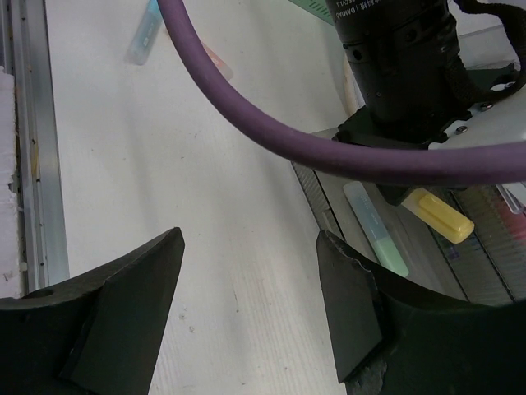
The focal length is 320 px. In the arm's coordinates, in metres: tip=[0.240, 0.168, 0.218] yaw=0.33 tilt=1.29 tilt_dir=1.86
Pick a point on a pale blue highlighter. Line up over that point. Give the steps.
Pale blue highlighter: at (144, 34)
Going straight down, the gripper lands at: (227, 292)
Gap right in the picture ≈ -0.132 m
Gap up in the picture ≈ 0.332 m
Picture right, in the arm's axes = (cos(yaw), sin(yaw)) = (cos(0.33), sin(0.33)) = (0.946, 0.324)
Picture up, in the arm's axes = (-sin(yaw), cos(yaw)) = (-0.324, 0.946)
Move = gap right * picture right + gap up * picture up = -0.132 * (0.946, 0.324) + 0.332 * (-0.324, 0.946) = (-0.232, 0.271) m
New position = tip + move = (0.240, 0.168) + (-0.232, 0.271) = (0.008, 0.439) m
Distance to move = sqrt((-0.232)^2 + 0.271^2) = 0.357 m
Already lined up (within 0.02 m)? 0.357 >= 0.02, so no
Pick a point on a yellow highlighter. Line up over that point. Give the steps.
Yellow highlighter: at (441, 216)
Going straight down, the gripper lands at: (227, 292)
Gap right in the picture ≈ 0.166 m
Gap up in the picture ≈ 0.050 m
Picture right, in the arm's axes = (cos(yaw), sin(yaw)) = (cos(0.33), sin(0.33)) = (0.946, 0.324)
Picture up, in the arm's axes = (-sin(yaw), cos(yaw)) = (-0.324, 0.946)
Move = gap right * picture right + gap up * picture up = 0.166 * (0.946, 0.324) + 0.050 * (-0.324, 0.946) = (0.141, 0.101) m
New position = tip + move = (0.240, 0.168) + (0.141, 0.101) = (0.381, 0.269) m
Distance to move = sqrt(0.141^2 + 0.101^2) = 0.173 m
Already lined up (within 0.02 m)? 0.173 >= 0.02, so no
